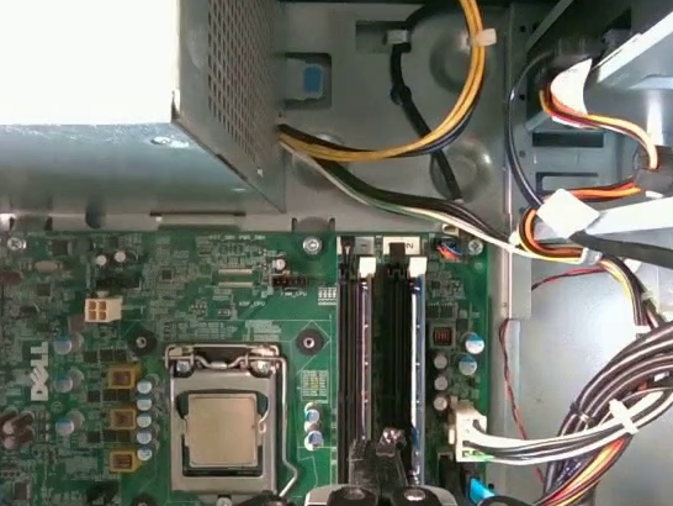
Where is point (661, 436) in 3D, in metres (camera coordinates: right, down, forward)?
(0.164, 0.092, 0.238)

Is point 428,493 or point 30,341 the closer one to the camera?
point 428,493

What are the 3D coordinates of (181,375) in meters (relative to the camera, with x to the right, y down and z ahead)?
(-0.068, 0.054, 0.215)

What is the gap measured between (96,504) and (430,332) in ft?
0.553

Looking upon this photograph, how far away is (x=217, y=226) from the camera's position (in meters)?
0.223

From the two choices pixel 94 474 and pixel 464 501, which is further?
pixel 94 474

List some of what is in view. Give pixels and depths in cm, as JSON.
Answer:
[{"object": "green motherboard", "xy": [101, 375], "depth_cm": 21.8}, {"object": "silver square processor socket", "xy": [224, 430], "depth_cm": 21.2}]

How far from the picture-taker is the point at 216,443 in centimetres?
21.2

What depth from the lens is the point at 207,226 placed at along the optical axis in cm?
22.2

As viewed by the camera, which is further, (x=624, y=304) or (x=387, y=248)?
(x=624, y=304)

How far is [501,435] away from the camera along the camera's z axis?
227 mm

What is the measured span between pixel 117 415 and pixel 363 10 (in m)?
0.215

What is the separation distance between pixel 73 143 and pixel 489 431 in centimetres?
21.0

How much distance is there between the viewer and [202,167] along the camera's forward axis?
116mm

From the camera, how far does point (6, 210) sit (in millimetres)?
220

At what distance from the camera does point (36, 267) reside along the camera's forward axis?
0.719 ft

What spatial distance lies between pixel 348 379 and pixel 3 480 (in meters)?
0.163

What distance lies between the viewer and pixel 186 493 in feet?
0.711
